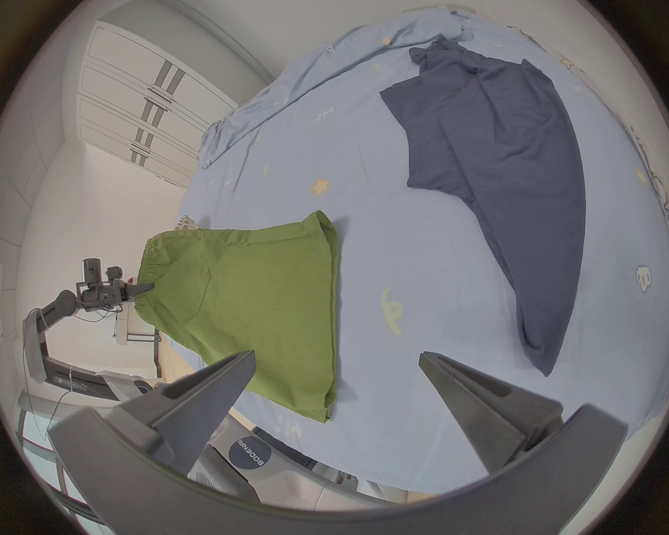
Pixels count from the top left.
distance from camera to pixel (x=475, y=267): 158 mm
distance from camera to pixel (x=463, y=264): 164 mm
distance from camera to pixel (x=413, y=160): 216 mm
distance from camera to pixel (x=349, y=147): 286 mm
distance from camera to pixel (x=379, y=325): 196 mm
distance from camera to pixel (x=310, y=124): 373 mm
